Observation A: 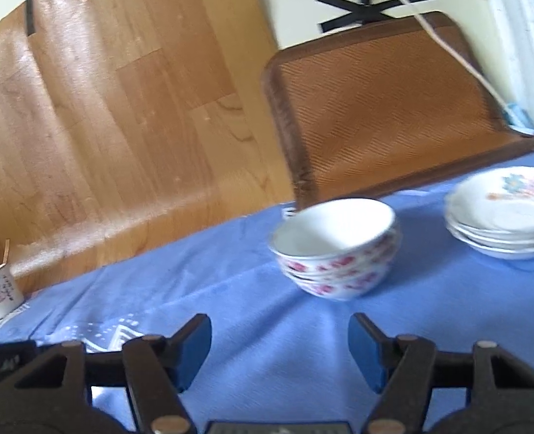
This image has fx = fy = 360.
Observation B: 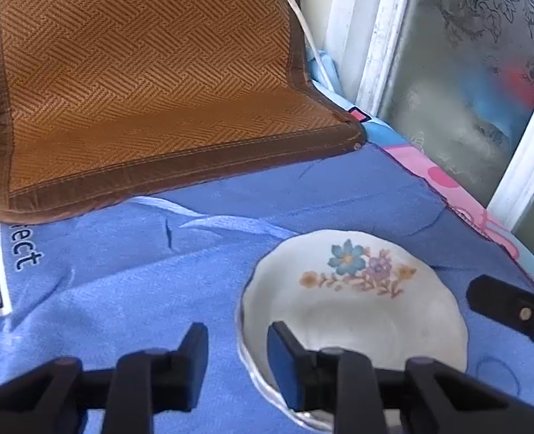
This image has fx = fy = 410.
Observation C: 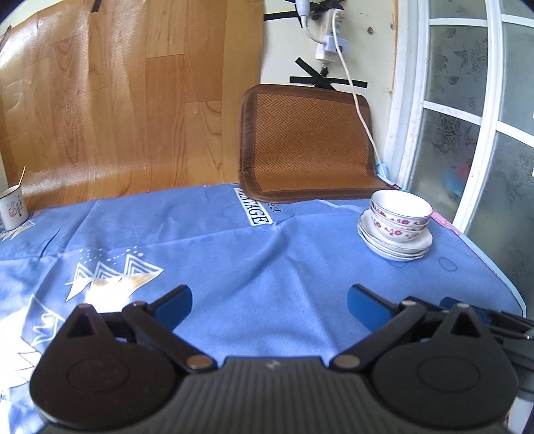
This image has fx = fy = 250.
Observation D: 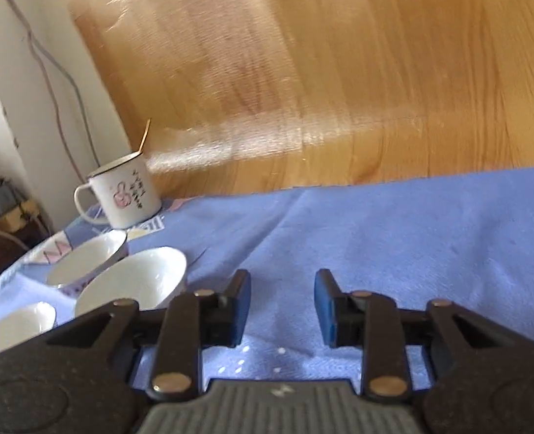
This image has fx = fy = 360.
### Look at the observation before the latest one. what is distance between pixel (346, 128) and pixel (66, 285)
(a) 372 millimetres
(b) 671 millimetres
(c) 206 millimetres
(b) 671 millimetres

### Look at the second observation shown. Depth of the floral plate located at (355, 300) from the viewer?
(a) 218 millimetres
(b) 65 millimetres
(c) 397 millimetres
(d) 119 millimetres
(a) 218 millimetres

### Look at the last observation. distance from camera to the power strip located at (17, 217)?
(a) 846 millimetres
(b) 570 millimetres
(b) 570 millimetres

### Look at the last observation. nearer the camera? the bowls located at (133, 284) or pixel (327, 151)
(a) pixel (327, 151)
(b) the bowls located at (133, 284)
(b) the bowls located at (133, 284)

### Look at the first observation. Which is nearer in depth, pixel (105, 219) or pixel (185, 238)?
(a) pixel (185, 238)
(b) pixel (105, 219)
(a) pixel (185, 238)

